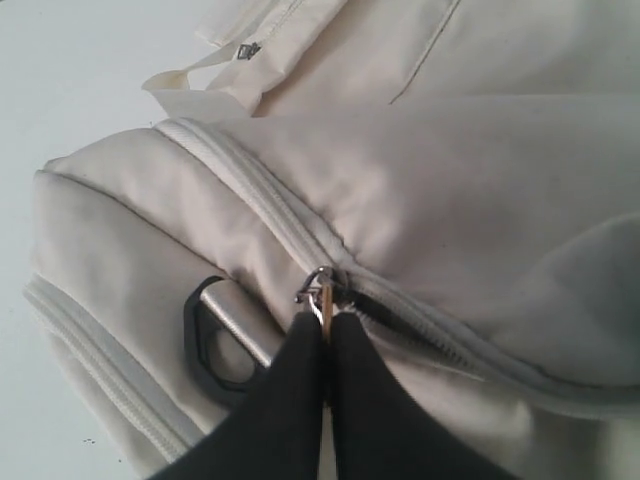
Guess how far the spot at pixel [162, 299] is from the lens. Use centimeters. Approximately 17.9 cm
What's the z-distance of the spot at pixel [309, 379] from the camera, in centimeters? Approximately 8.6 cm
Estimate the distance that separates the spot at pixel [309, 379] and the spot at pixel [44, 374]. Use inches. Approximately 14.1 in
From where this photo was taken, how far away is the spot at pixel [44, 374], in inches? Approximately 14.5 in
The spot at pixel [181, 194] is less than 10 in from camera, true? Yes
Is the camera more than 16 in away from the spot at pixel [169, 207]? No
